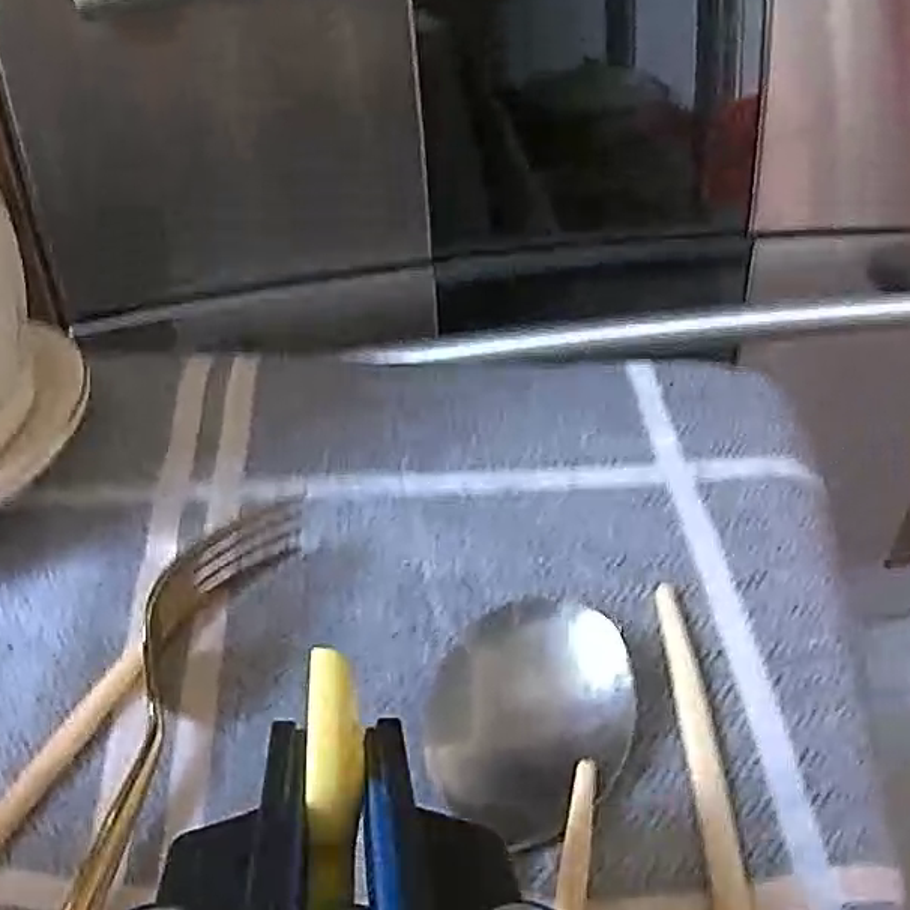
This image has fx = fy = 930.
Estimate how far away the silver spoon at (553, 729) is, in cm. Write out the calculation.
Actual size ≈ 4.0 cm
Opposite edges: (443, 658), (614, 769)
Size in the image = √((614 − 443)² + (769 − 658)²) = 204 px
Distance from the camera = focal length × actual size ÷ size in the image = 930 × 4.0 ÷ 204 = 18.2 cm
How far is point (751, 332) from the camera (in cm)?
46.9
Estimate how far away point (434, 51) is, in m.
0.41
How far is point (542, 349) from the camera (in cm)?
46.4
